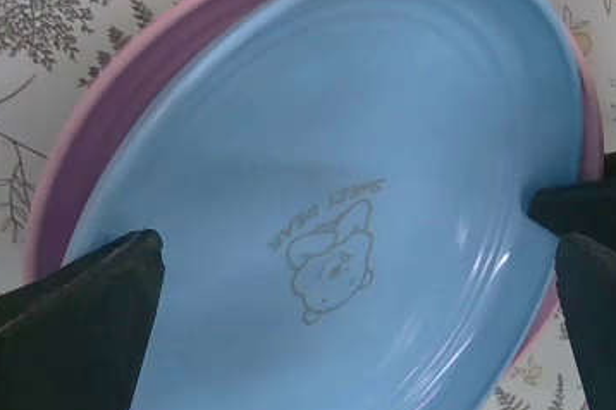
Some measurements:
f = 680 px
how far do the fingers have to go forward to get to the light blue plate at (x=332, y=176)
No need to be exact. Around 51 mm.
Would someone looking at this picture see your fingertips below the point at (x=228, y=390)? No.
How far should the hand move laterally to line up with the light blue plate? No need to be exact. Left by 9 mm.
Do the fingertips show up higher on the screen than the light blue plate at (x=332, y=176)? No.
